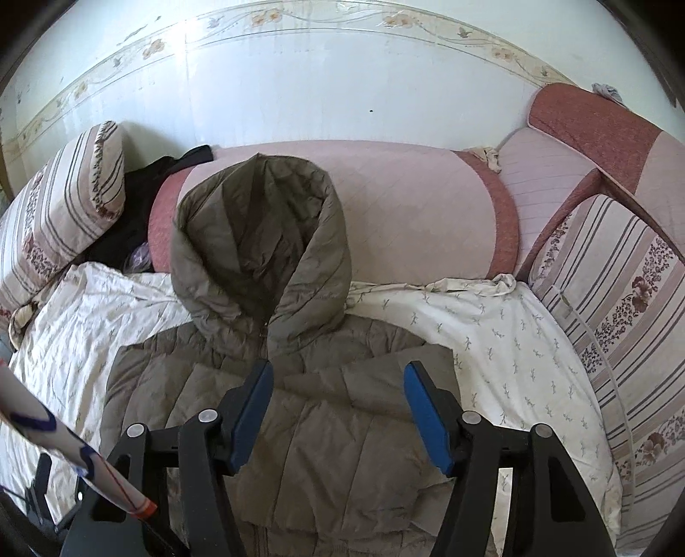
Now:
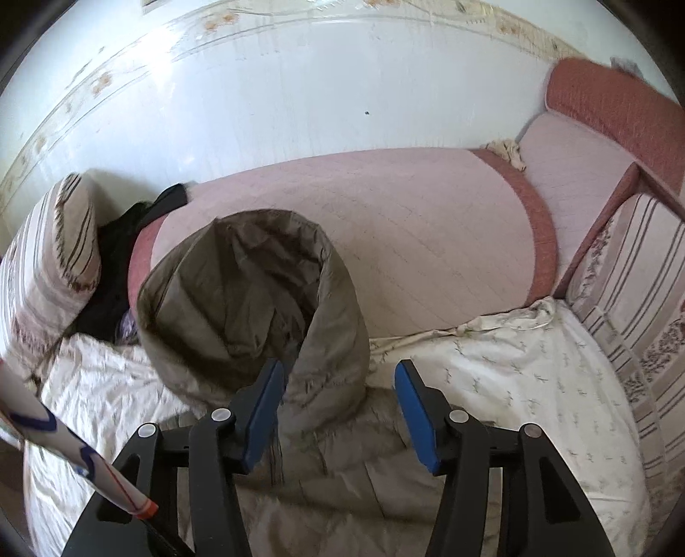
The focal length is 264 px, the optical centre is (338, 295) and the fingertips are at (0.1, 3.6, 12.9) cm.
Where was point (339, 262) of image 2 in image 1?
[337, 200]
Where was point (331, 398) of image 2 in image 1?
[316, 307]
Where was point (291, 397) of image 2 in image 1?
[283, 308]
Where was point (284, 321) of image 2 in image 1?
[287, 246]
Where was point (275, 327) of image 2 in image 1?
[279, 250]
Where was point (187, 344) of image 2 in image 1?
[210, 248]
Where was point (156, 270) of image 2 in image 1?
[200, 185]
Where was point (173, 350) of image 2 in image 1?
[196, 252]
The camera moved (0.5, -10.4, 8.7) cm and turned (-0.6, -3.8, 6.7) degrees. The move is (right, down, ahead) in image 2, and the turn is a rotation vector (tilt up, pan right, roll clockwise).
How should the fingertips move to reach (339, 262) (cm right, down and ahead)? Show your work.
In image 1: (337, 200)
Lens distortion: too large to triangulate
Depth by eye ~ 25.8 cm
Right of the camera = (x - centre x) * depth / focal length = (339 - 338) * 25.8 / 264 = 0.1 cm
Down from the camera = (y - centre y) * depth / focal length = (262 - 295) * 25.8 / 264 = -3.2 cm
Offset = (right, down, depth) - fingertips = (0.1, -3.2, 25.8) - (0.1, 3.6, 12.9) = (0.0, -6.8, 12.9) cm
Between the fingers? no
